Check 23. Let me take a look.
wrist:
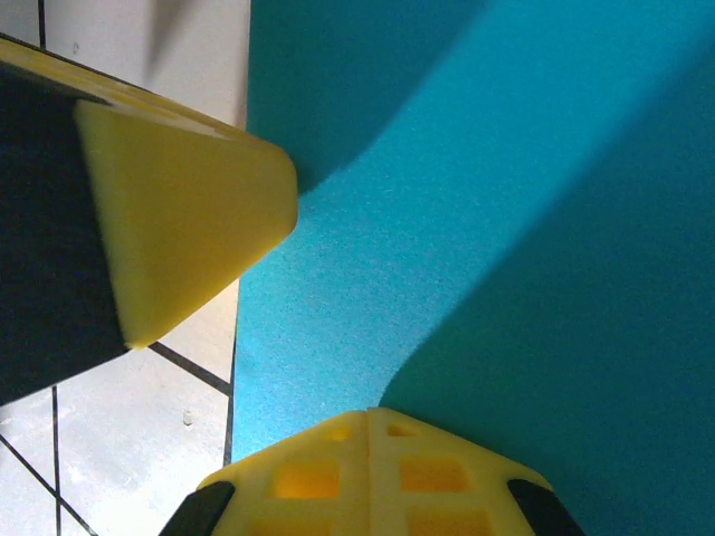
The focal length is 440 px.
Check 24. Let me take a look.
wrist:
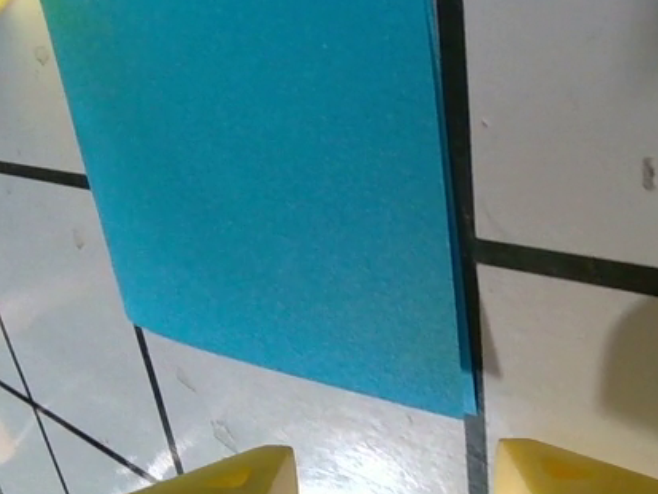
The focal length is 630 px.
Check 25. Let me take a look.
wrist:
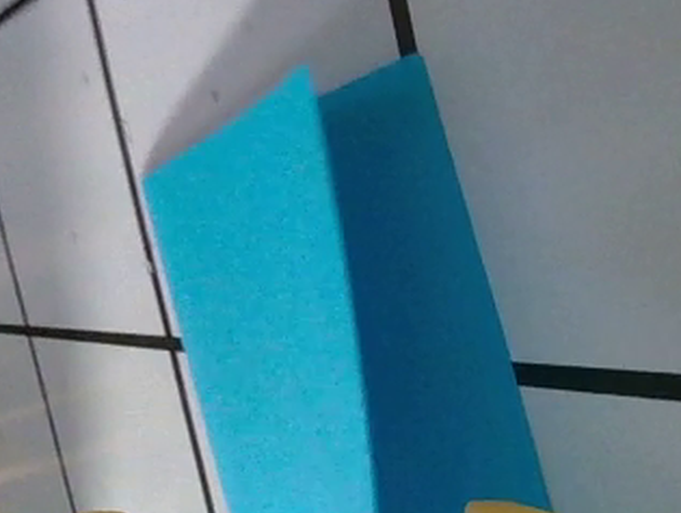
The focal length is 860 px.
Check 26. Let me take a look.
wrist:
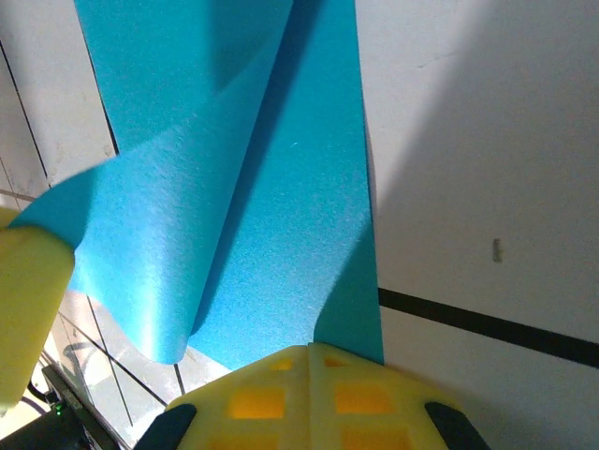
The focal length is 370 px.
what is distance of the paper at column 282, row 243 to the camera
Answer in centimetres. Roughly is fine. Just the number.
9
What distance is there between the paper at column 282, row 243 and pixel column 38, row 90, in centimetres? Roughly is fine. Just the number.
15
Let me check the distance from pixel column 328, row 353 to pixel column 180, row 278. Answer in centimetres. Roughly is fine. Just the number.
5
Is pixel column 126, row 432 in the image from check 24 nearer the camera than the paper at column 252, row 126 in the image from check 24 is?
No
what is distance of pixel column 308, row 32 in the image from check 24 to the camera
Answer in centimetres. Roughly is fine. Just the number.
9
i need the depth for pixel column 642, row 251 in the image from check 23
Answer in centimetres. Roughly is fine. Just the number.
6
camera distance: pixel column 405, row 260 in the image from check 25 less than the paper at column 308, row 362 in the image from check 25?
Yes
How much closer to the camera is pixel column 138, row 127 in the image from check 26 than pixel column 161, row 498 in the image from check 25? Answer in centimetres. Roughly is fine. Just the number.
13
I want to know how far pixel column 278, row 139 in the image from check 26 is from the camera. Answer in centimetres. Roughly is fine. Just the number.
8
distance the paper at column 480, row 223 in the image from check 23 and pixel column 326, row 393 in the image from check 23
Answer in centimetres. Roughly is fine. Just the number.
5
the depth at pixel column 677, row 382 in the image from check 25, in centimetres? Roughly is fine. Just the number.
12
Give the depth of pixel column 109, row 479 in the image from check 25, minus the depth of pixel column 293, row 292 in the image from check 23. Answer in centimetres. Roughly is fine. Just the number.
17
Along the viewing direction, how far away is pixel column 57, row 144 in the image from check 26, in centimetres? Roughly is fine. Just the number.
17
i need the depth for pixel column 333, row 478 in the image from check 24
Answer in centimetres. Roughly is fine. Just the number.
14
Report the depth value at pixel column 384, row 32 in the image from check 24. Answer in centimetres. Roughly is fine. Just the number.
9
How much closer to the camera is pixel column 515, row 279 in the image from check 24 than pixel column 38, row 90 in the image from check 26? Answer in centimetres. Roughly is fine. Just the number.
8
